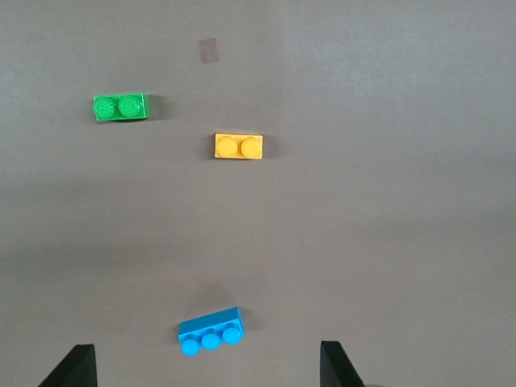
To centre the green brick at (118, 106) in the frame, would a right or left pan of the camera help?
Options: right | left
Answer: left
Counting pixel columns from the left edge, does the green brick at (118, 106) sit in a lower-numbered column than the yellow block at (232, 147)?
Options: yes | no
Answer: yes
